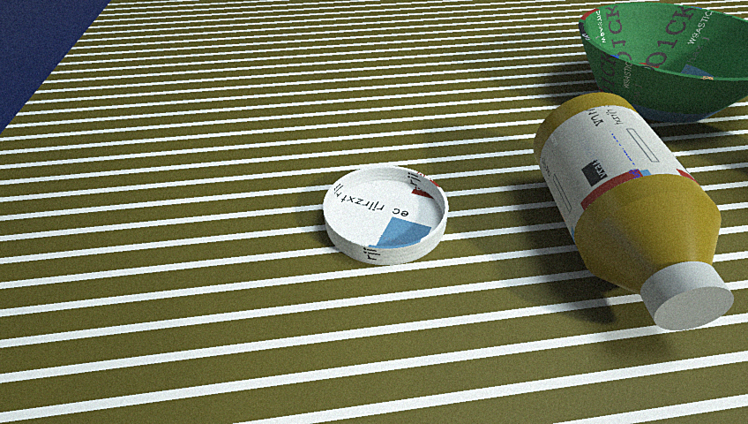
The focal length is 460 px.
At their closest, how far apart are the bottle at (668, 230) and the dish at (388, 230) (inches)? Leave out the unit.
2.3
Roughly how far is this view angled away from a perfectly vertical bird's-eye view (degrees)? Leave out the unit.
48
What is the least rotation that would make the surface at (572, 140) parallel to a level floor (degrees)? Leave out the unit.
50
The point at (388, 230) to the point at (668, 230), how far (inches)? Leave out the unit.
5.3
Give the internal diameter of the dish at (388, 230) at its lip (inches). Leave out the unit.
2.7
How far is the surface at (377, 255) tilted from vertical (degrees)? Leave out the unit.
2
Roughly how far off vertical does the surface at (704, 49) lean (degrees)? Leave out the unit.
32
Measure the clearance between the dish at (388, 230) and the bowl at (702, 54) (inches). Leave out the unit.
6.5
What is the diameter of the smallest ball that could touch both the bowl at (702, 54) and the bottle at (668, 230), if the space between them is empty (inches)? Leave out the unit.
2.3
